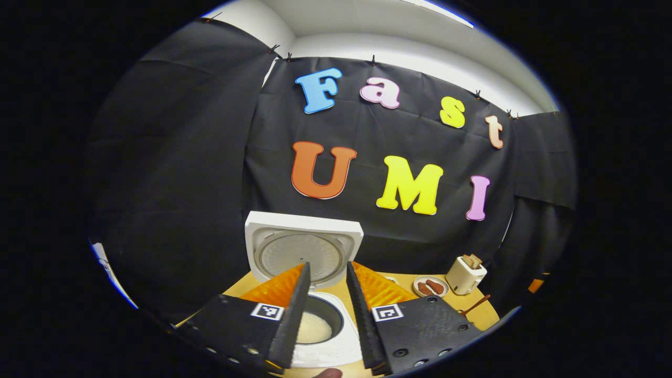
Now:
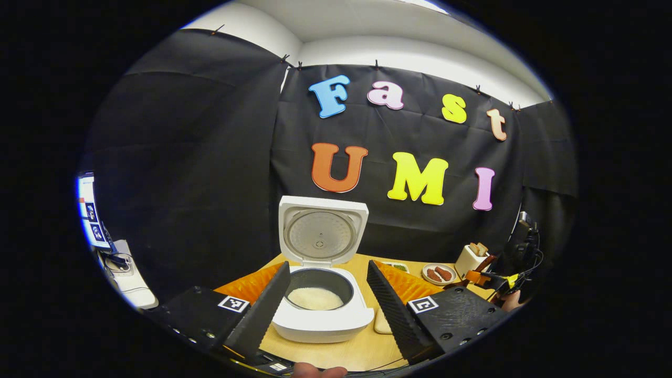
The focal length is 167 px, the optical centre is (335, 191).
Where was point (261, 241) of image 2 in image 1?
[234, 252]
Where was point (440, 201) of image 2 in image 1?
[432, 211]
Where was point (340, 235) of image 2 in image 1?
[326, 260]
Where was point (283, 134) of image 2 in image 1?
[262, 129]
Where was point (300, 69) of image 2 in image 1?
[289, 60]
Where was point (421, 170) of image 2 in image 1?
[414, 176]
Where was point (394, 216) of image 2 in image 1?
[382, 226]
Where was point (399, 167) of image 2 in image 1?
[391, 173]
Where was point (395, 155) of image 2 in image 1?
[386, 159]
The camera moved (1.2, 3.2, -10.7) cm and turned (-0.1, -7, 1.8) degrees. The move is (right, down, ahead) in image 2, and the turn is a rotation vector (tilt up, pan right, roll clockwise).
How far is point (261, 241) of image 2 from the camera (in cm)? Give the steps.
Match in image 1: (234, 252)
Lens distortion: too large to triangulate
Depth by eye: about 90.6 cm
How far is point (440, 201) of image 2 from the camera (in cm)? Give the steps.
Match in image 1: (432, 211)
Lens distortion: too large to triangulate
Depth by eye: about 78.5 cm
